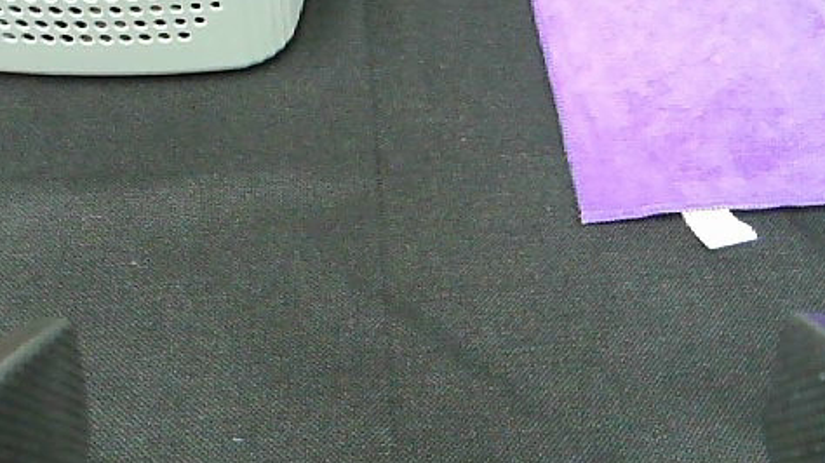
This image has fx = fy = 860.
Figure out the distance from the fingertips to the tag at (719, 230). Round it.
34 cm.
